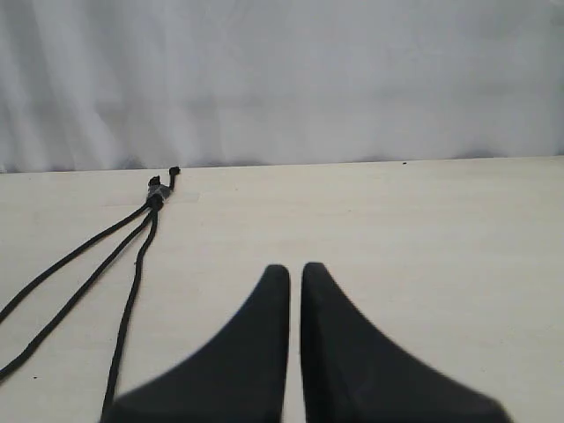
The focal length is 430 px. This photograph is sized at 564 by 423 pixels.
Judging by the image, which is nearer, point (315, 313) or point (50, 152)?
point (315, 313)

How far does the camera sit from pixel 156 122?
739mm

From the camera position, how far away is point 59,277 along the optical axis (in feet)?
1.61

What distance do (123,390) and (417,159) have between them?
563 mm

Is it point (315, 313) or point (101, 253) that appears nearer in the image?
point (315, 313)

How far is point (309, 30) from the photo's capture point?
2.131 ft

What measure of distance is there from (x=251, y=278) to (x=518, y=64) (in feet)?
1.67

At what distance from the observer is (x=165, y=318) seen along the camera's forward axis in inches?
16.57

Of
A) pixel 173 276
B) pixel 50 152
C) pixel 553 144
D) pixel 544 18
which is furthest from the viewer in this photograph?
pixel 50 152

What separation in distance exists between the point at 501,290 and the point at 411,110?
349 millimetres

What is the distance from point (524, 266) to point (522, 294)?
0.05 meters

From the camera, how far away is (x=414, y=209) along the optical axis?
0.58 m

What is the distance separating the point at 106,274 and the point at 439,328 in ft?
1.16

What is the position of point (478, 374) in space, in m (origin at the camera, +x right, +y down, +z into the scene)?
(0.154, 0.142, 0.344)

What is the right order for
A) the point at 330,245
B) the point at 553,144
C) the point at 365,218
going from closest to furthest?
the point at 330,245, the point at 365,218, the point at 553,144

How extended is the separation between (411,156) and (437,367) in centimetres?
43.9

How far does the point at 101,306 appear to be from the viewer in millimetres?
442

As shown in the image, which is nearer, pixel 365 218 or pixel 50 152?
pixel 365 218

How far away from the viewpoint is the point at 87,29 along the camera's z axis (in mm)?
674

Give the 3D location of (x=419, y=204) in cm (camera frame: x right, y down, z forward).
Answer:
(18.8, 1.6, 59.0)

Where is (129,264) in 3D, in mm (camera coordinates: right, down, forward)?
(-176, 83, 505)

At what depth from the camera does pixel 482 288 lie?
43.2 centimetres

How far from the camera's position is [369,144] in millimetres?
726
